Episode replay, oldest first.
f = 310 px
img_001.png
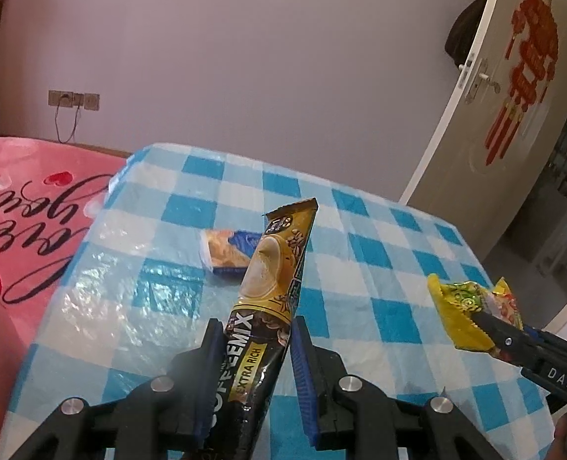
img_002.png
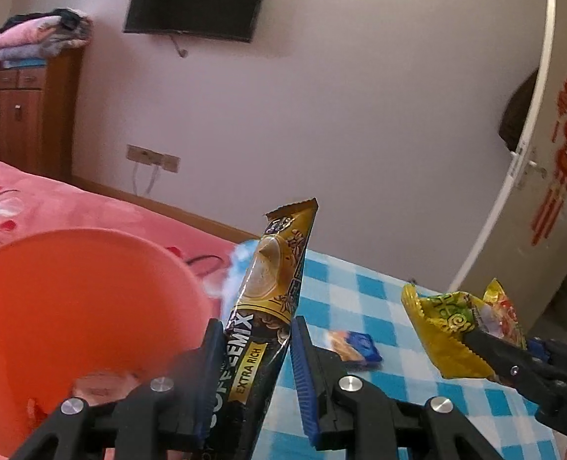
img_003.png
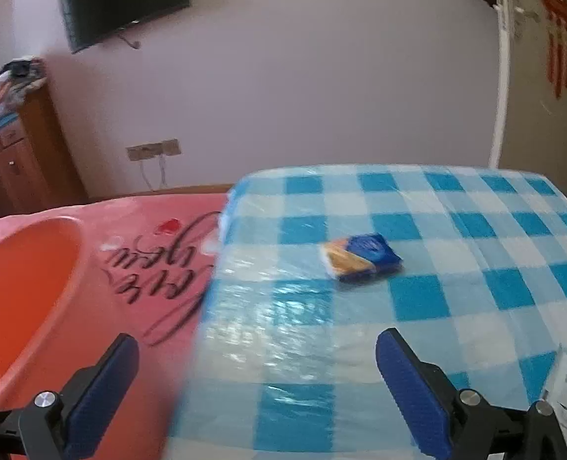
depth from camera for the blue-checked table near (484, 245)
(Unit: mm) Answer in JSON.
{"result_mm": 310}
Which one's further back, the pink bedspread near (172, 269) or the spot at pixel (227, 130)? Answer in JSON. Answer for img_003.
{"result": "spot at pixel (227, 130)"}
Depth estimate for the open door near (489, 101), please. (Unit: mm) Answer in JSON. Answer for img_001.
{"result_mm": 948}
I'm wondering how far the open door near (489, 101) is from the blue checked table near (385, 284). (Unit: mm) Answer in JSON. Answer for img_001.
{"result_mm": 1122}
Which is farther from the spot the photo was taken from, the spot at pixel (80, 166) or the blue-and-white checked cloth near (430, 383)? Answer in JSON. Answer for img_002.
{"result": "spot at pixel (80, 166)"}
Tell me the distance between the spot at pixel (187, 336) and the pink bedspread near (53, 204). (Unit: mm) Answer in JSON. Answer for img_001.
{"result_mm": 383}
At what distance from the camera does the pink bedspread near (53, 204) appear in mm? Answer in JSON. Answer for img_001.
{"result_mm": 396}
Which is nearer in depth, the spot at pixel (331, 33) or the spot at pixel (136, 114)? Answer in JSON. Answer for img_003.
{"result": "spot at pixel (331, 33)"}
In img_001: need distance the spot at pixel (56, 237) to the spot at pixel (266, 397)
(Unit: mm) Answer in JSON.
{"result_mm": 412}
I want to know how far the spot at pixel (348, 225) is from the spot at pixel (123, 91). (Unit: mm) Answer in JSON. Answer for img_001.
{"result_mm": 1372}
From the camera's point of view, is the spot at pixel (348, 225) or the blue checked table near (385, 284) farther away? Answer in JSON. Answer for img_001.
{"result": "spot at pixel (348, 225)"}
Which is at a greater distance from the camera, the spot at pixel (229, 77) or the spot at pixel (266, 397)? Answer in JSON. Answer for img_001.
{"result": "spot at pixel (229, 77)"}
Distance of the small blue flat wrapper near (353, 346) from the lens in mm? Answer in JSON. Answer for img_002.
{"result_mm": 360}
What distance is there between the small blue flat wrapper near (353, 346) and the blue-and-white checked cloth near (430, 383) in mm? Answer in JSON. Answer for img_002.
{"result_mm": 137}
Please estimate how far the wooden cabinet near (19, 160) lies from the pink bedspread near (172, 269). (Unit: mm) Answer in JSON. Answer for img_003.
{"result_mm": 1728}
